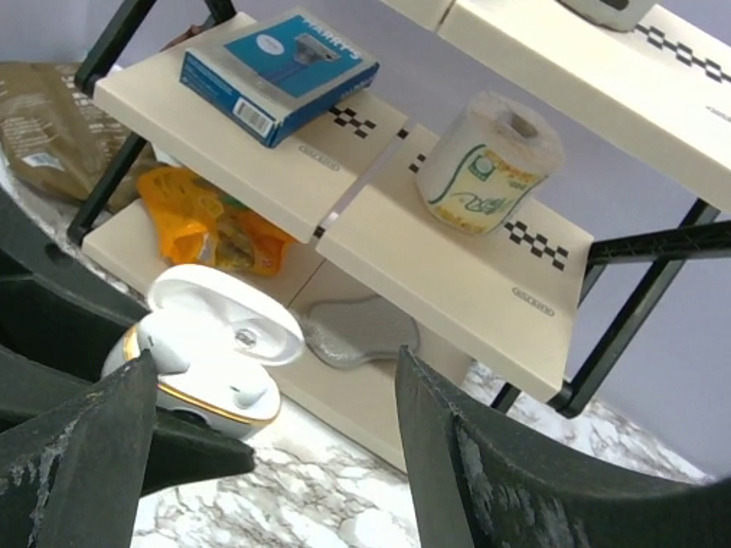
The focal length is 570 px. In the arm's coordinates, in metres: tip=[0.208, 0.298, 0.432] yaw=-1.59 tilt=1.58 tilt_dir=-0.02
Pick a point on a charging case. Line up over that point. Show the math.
Charging case: at (263, 333)
Spot straight below the gripper: (246, 420)
Gap right in the image ≈ 0.002 m
Gap up in the image ≈ 0.029 m
Image right, in the arm's axes = (cos(yaw), sin(yaw)) = (cos(-1.59), sin(-1.59)) = (-0.019, -1.000)
Image up, in the arm's axes = (-sin(yaw), cos(yaw)) = (1.000, -0.019)
Move = gap right · image right + gap up · image up = 0.002 · (-0.019, -1.000) + 0.029 · (1.000, -0.019) = (0.029, -0.003) m
New position = tip + move = (0.208, 0.298) + (0.029, -0.003) = (0.237, 0.295) m
Distance to move = √(0.029² + (-0.003)²) = 0.029 m
Lined up already (within 0.02 m)? 0.029 ≥ 0.02, so no
